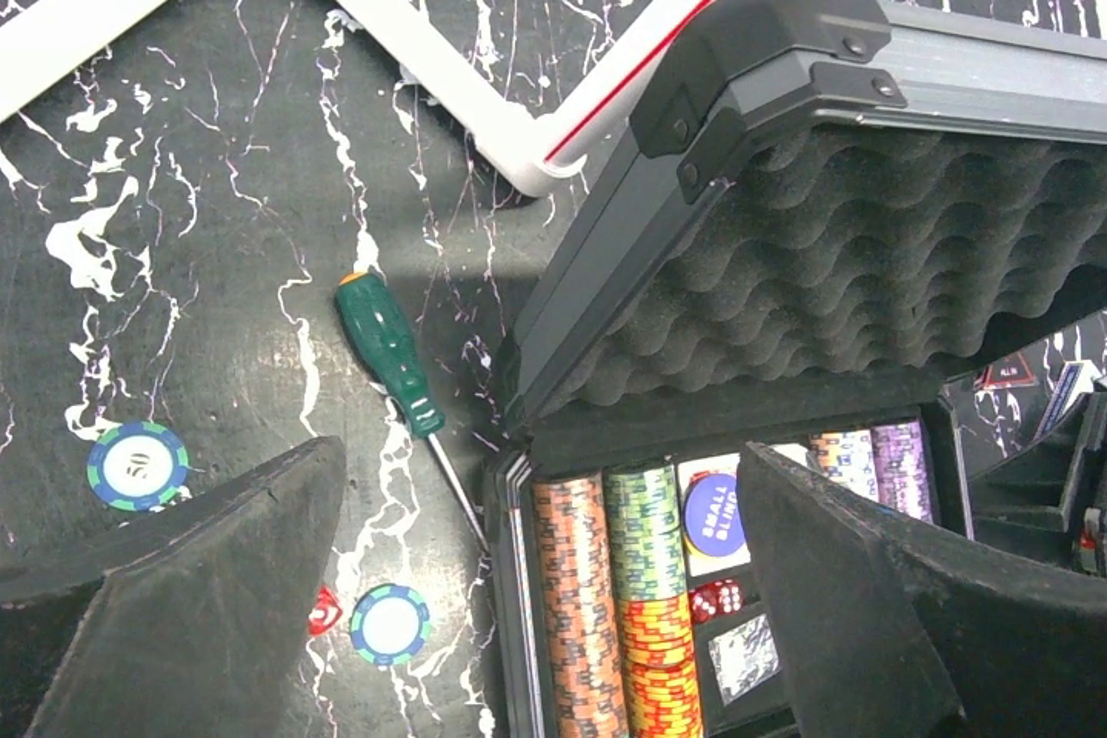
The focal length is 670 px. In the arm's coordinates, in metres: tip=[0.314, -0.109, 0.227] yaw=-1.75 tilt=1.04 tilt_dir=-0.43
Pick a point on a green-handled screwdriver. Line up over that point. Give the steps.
Green-handled screwdriver: at (375, 323)
Where the gripper would land: (376, 450)
Gap right in the picture ≈ -0.006 m
Gap up in the picture ≈ 0.062 m
Picture right, in the arm's axes = (cos(yaw), sin(yaw)) = (cos(-1.75), sin(-1.75)) = (-0.178, -0.984)
Picture up, in the arm's axes = (-sin(yaw), cos(yaw)) = (0.984, -0.178)
Move = gap right × picture right + gap up × picture up = -0.006 × (-0.178, -0.984) + 0.062 × (0.984, -0.178) = (0.062, -0.005) m
New position = tip + move = (0.314, -0.109) + (0.062, -0.005) = (0.376, -0.114) m
Length of the move = √(0.062² + (-0.005)²) = 0.062 m
Lined up before moving (within 0.02 m)? 0.062 ≥ 0.02, so no
